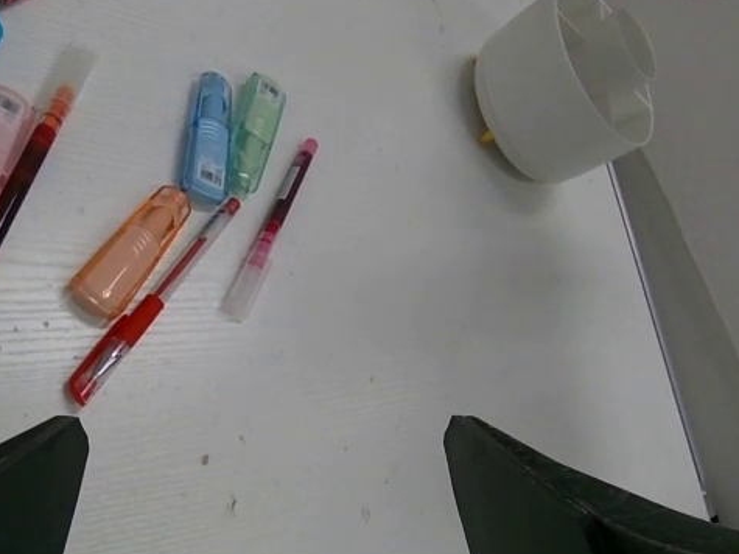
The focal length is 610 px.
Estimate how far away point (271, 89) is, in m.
0.372
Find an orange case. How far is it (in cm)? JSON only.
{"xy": [129, 252], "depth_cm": 29.0}
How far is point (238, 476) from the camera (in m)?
0.311
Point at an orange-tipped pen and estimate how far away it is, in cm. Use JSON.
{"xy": [21, 173], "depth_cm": 27.2}
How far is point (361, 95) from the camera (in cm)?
44.6
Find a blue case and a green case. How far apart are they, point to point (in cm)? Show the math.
Blue case: pixel (207, 136), depth ≈ 33.4 cm
Green case: pixel (254, 133), depth ≈ 35.7 cm
Offset across the image ≈ 2.7 cm
Depth offset = 35.7 − 33.4 = 2.3 cm
Distance = √(offset across the image² + depth offset²) = √(2.7² + 2.3²) = 3.5 cm
